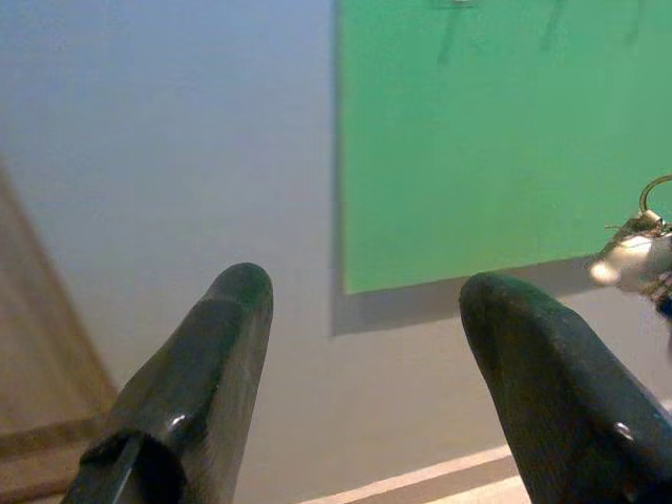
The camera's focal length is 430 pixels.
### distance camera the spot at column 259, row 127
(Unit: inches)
around 14.0 in

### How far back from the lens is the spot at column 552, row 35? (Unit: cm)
around 35.9 cm

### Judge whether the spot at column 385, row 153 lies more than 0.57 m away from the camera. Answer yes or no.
no

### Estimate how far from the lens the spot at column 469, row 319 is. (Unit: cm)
around 9.8 cm

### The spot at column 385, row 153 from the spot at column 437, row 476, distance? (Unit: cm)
around 68.1 cm

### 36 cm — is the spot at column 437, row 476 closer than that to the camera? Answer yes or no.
no

